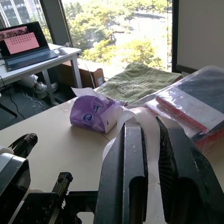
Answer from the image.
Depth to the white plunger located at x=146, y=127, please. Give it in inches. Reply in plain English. About 3.5 inches.
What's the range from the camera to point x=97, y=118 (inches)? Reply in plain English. Estimated at 18.4 inches.
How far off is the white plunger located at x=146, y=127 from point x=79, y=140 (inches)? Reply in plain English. Approximately 15.8 inches.
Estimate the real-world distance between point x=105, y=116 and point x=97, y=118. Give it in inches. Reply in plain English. Roughly 0.9 inches.
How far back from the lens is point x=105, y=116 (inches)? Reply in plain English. Approximately 18.2 inches.
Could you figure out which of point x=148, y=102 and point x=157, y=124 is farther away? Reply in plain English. It's point x=148, y=102.
